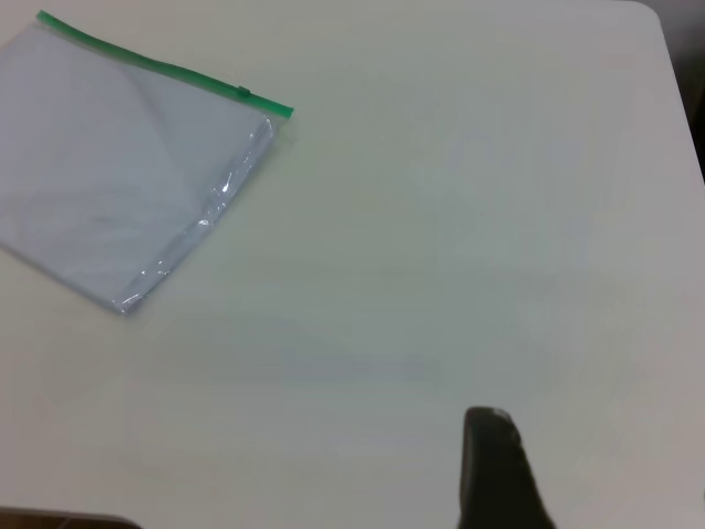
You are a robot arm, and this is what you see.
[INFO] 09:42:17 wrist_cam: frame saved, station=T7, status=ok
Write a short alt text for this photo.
A clear plastic bag with a green slider lies on a white tabletop.
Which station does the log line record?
The log line records station T7.
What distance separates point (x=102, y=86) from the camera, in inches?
23.9 inches.
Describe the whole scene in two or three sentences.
A see-through plastic bag with a green closure rests near the upper left of a pale, smooth table. Most of the tabletop is bare. A dark gripper finger pokes in from the bottom edge, and another dark shape shows in the bottom left corner.
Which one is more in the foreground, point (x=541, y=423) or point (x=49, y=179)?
Point (x=541, y=423).
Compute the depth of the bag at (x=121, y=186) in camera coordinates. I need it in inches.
21.6 inches.
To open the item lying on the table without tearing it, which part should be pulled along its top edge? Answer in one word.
Slider
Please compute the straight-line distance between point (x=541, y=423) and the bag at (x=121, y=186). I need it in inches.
14.5 inches.
